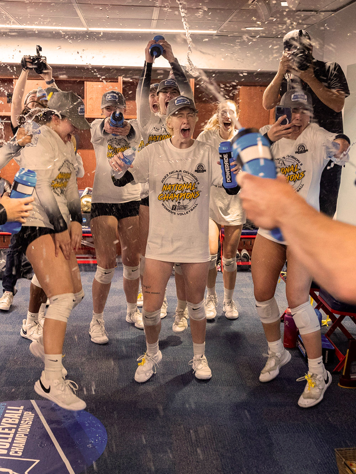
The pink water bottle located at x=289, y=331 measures 0.08 metres across.
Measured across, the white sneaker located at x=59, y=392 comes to 0.12 metres.
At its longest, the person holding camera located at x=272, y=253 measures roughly 1.55 metres.
